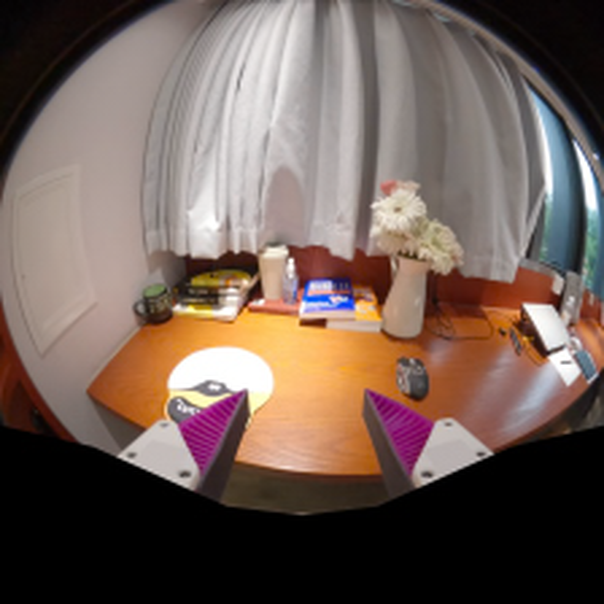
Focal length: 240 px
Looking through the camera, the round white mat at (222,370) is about 47.8 centimetres away.
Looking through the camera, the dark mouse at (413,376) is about 42.1 centimetres away.
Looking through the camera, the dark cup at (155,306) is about 58.7 centimetres away.
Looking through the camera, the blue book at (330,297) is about 67.1 centimetres away.
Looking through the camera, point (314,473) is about 29.0 centimetres away.
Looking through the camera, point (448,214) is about 59.6 centimetres away.
